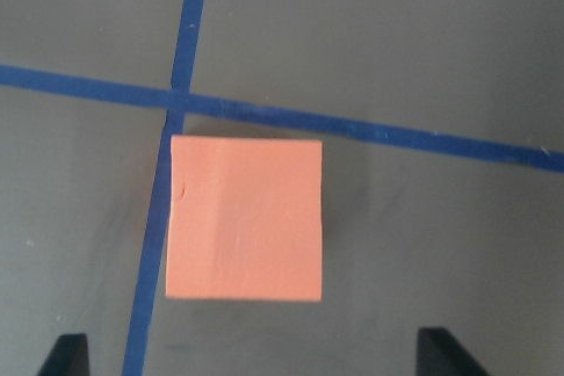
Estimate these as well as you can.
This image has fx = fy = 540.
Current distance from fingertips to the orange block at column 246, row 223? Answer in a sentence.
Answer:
The orange block at column 246, row 223 sits 55 millimeters from the gripper's fingertips.
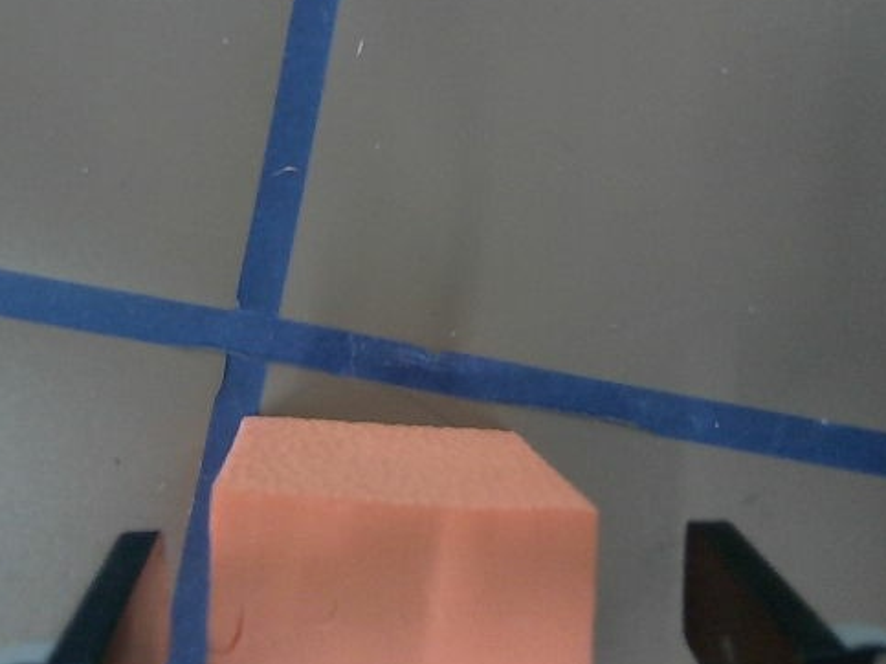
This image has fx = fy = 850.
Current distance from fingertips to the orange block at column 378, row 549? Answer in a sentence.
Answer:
The orange block at column 378, row 549 sits 39 millimeters from the gripper's fingertips.
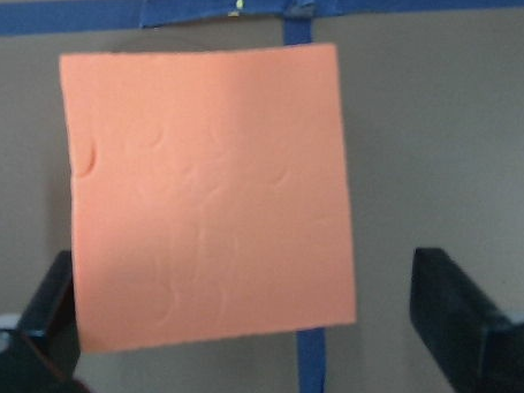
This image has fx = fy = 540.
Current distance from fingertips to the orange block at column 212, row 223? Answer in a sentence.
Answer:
The orange block at column 212, row 223 sits 46 millimeters from the gripper's fingertips.
